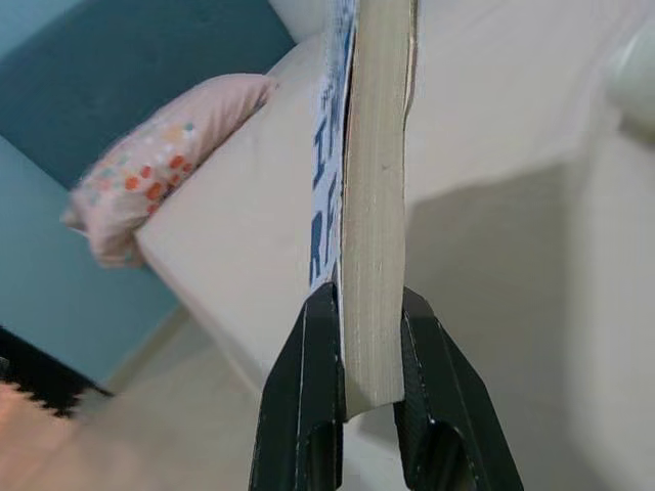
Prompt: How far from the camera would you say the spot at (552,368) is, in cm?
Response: 18.4 centimeters

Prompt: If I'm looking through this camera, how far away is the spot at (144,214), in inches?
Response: 38.2 inches

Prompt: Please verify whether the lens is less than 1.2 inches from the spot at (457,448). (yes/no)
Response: no

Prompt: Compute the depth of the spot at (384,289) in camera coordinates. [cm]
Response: 8.1 centimeters

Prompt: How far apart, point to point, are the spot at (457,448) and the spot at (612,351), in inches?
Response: 5.8 inches

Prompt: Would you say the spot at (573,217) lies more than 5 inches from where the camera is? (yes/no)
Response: yes

